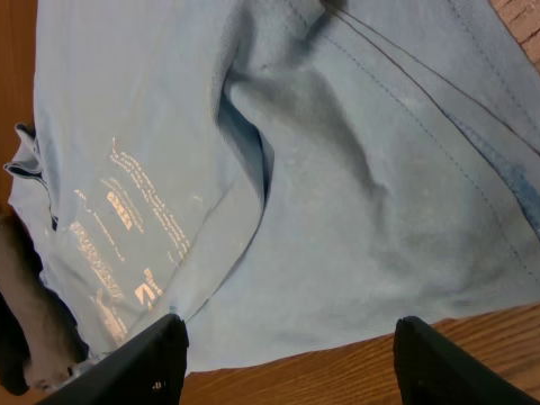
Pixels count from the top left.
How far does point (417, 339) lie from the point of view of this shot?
77 millimeters.

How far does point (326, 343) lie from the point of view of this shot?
222 millimeters.

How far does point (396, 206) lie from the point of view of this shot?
159 millimeters.

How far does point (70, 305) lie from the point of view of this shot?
621 millimeters.

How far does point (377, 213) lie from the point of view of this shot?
167 millimeters.

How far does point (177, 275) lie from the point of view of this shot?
323 millimeters.

